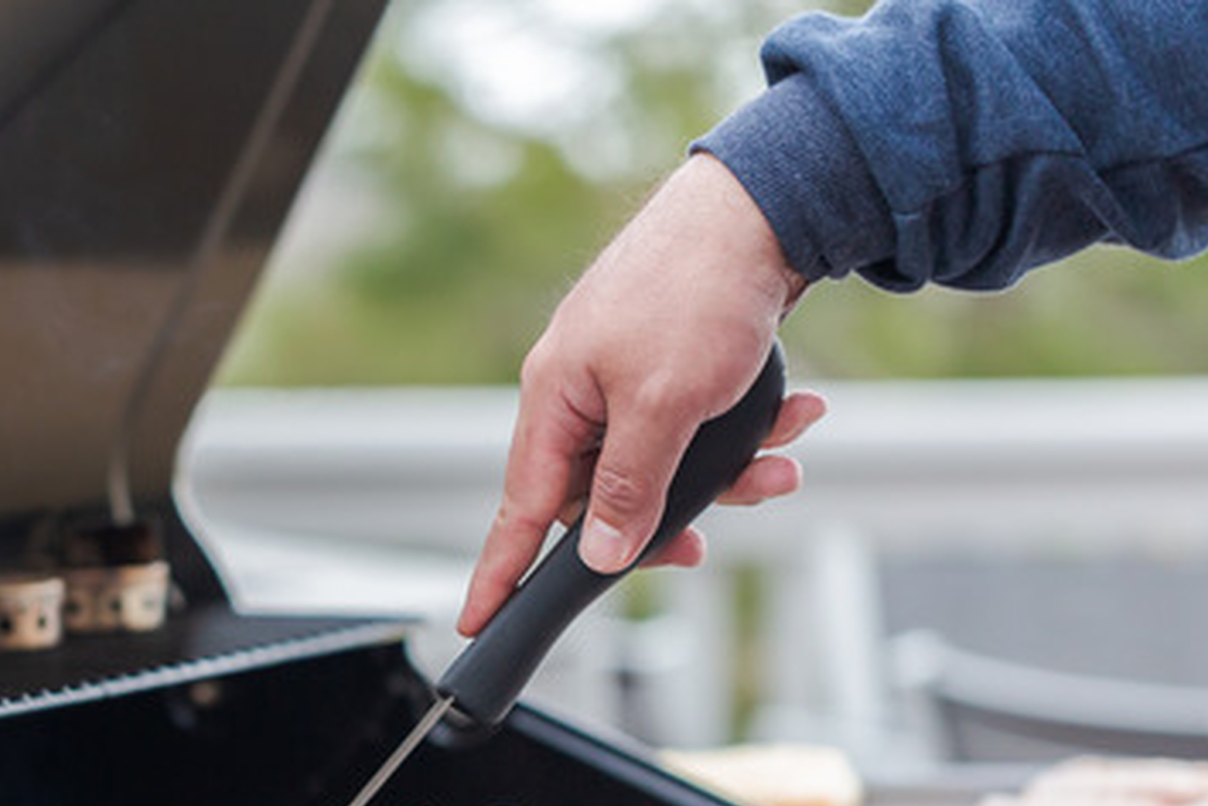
Which is closest to the camera between pixel (360, 712) and the black rubber grip at pixel (585, 585)? Reply in plain English.
The black rubber grip at pixel (585, 585) is the nearer one.
distance camera the ribbed cuff
[cm] A rough figure will do. Reply in plain English.
That's 187 cm.
How far is pixel (1080, 141) from where the picture was taken (cm)? A rough figure will do. Reply in plain English.
Close to 191 cm.
How far away does pixel (80, 15) sit from the point where this was shot (cm)? A rough figure will do. Reply in plain English.
About 213 cm from the camera.
What is the depth value of pixel (612, 421) (cm)? A rough figure will do. Reply in plain English.
It's 185 cm away.
Measure the straight-line distance from pixel (1080, 141) to the black rubber grip at pixel (585, 585). [cm] A rough figure will do. Reply in plain English.
About 28 cm, straight-line.
